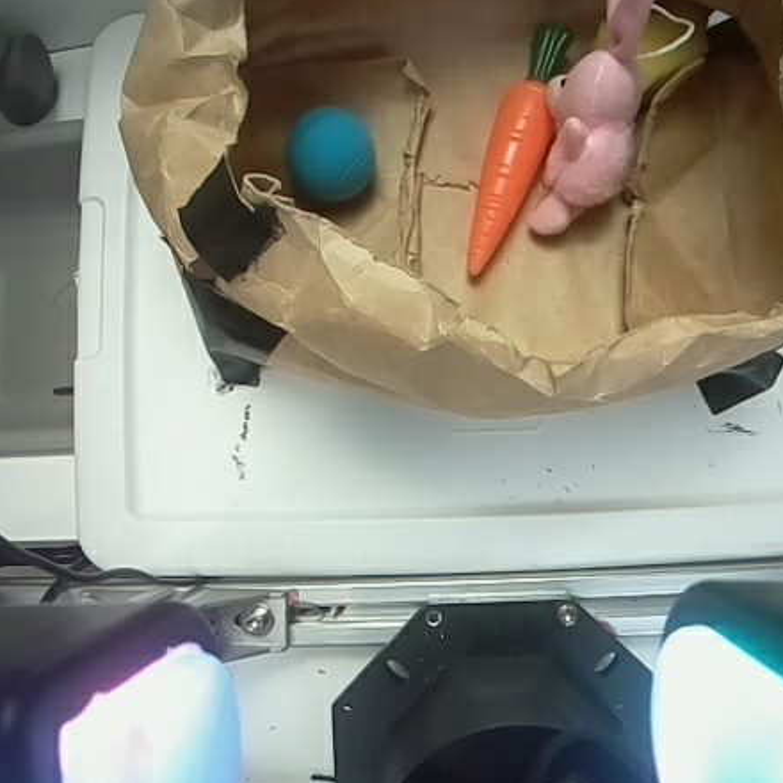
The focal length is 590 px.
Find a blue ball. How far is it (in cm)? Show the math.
Location: (330, 153)
Opposite edges: (330, 107), (330, 203)
Apparent span = 203 − 107 = 96 px
True span ≈ 4.2 cm
Depth = focal length × true span ÷ apparent span = 590 × 4.2 ÷ 96 = 25.8 cm
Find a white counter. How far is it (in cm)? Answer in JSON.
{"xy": [506, 476], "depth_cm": 27.9}
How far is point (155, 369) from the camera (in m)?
0.286
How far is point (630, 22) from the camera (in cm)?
21.9
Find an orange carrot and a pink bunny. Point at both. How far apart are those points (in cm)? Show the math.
Orange carrot: at (506, 168), depth ≈ 27.0 cm
Pink bunny: at (591, 127), depth ≈ 24.6 cm
Offset in the image plane ≈ 3.4 cm
Depth offset = 27.0 − 24.6 = 2.4 cm
Straight-line distance = √(offset in the image plane² + depth offset²) = √(3.4² + 2.4²) = 4.2 cm
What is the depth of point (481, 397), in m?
0.182
